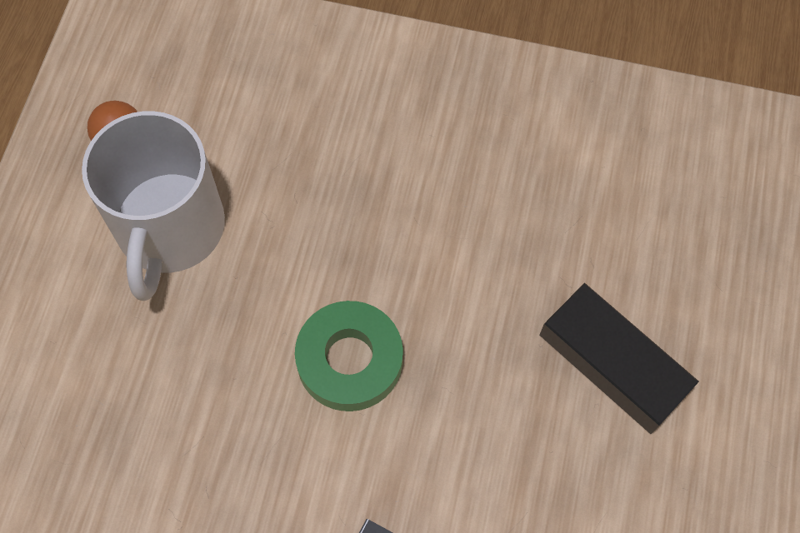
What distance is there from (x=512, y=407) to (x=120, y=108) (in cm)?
34.5

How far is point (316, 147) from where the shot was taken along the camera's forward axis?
78.9 cm

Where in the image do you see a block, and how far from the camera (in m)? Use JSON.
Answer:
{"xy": [617, 358], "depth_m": 0.702}

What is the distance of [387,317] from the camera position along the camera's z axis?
0.72m

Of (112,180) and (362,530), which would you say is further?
(112,180)

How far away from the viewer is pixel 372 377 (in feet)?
2.31

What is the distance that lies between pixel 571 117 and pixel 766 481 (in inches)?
11.59

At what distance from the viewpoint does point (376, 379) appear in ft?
2.31

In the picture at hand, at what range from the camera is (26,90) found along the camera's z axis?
71.68 inches

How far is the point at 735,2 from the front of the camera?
1906 millimetres

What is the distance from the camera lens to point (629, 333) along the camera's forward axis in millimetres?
709

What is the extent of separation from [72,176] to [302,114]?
174 mm

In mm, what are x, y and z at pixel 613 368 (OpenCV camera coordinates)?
(140, 67, 700)

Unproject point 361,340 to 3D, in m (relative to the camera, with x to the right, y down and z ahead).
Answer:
(-0.027, 0.051, 0.732)

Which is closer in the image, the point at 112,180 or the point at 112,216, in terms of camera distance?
the point at 112,216

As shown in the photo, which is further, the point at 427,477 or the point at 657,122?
the point at 657,122

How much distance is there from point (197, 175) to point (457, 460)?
0.27 metres

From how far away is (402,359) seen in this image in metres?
0.71
